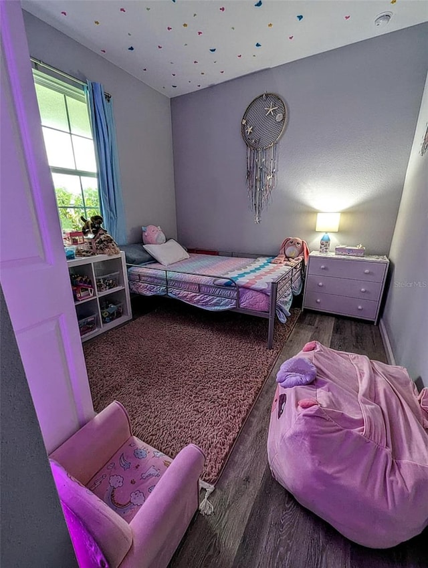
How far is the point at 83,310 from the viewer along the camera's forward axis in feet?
8.25

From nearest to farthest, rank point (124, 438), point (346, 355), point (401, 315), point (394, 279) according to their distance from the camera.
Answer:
point (124, 438), point (346, 355), point (401, 315), point (394, 279)

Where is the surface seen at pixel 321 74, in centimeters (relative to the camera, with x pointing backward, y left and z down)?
(-265, -119, -232)

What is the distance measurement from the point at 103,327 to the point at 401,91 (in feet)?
12.6

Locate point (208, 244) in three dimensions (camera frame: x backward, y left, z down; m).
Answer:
(-3.85, 0.09, -0.64)

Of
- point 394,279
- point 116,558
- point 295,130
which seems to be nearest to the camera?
point 116,558

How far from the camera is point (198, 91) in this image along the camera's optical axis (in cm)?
333

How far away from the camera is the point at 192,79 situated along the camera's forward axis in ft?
10.0

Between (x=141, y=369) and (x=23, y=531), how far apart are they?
1538mm

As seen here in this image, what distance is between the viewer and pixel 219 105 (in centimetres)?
325

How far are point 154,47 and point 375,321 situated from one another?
3.68 meters

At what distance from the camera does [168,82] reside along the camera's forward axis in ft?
10.2

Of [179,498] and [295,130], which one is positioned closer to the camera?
[179,498]

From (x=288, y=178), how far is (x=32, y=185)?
2971 mm

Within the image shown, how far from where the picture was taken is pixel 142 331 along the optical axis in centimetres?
251

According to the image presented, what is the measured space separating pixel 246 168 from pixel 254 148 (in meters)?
0.26

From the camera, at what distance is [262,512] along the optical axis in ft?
3.29

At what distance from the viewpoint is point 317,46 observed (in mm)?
2484

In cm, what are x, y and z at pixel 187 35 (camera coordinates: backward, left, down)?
(-229, 25, -237)

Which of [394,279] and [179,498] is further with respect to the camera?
[394,279]

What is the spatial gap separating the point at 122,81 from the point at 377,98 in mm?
2854

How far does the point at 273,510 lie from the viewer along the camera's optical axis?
1013mm

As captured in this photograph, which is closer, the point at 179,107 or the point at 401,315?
the point at 401,315
